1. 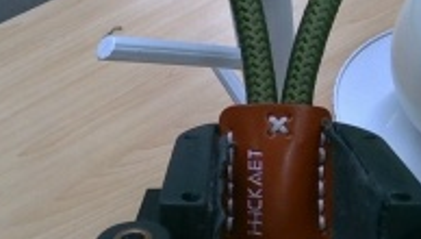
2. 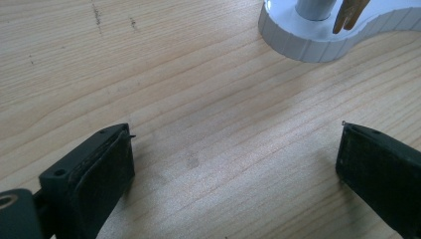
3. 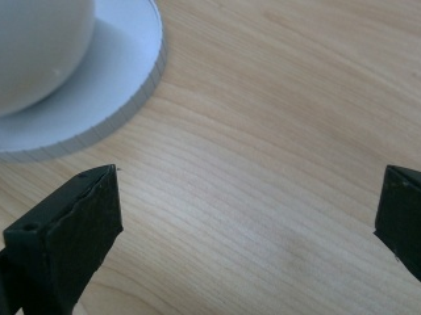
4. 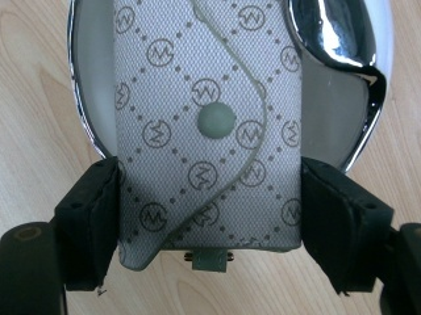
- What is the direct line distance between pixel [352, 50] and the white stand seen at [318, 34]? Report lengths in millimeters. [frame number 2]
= 30
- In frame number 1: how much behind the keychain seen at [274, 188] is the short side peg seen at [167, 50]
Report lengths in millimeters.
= 43
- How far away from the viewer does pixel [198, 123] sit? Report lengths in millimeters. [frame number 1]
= 328
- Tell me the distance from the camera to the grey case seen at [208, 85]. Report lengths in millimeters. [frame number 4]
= 76
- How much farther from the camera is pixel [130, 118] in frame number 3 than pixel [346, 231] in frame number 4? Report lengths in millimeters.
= 119
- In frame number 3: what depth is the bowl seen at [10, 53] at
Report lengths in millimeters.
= 124
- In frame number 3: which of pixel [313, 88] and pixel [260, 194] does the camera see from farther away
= pixel [313, 88]
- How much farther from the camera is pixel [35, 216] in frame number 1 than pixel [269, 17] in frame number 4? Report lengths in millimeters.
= 216
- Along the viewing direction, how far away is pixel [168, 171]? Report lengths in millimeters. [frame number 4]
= 78
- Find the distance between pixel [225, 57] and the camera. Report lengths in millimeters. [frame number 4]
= 76
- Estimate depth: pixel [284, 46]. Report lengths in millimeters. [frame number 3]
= 211
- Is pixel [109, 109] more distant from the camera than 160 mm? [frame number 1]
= yes
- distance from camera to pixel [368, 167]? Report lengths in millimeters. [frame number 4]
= 238
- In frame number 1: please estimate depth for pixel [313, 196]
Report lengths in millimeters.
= 90
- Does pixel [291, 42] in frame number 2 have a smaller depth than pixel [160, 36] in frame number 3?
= yes
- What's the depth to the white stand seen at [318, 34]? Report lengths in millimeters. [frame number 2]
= 112
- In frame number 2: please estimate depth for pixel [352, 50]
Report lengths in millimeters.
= 125
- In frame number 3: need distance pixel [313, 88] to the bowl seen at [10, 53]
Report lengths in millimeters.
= 171
